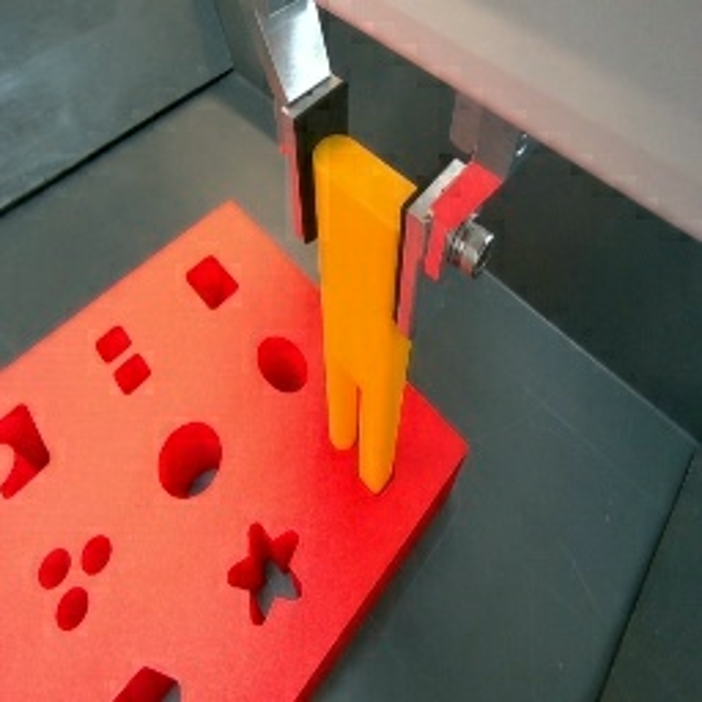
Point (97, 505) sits 0.228 meters from the camera.
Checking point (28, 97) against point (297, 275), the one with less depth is point (297, 275).
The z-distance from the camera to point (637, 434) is 0.304 meters.
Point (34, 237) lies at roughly 0.386 meters from the camera.
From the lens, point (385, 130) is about 0.391 meters away.
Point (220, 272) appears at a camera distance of 0.313 meters.
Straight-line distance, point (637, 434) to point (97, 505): 0.352 meters.
